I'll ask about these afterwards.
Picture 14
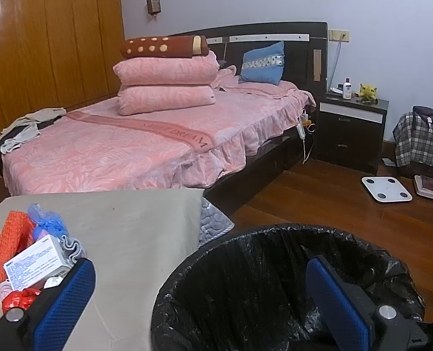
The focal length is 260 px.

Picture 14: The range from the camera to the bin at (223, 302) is 364 millimeters.
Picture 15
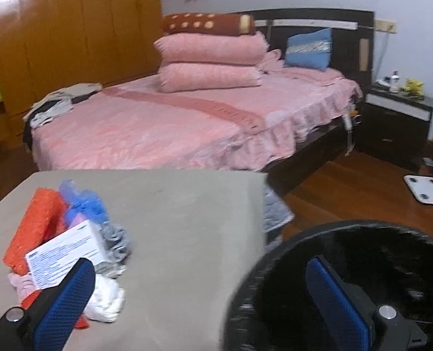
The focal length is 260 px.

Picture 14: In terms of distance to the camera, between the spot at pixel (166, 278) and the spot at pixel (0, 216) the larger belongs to the spot at pixel (0, 216).
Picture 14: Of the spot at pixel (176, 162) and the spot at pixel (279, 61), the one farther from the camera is the spot at pixel (279, 61).
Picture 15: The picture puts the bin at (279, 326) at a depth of 261 millimeters.
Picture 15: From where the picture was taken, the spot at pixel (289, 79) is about 1655 millimeters away.
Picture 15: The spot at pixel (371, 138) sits 1557 millimeters from the camera.
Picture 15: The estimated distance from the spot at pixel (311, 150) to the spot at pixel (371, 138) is 632 millimeters.
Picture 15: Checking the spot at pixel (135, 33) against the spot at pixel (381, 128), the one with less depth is the spot at pixel (381, 128).
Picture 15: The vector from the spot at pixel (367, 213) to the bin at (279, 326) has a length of 1090 millimeters.
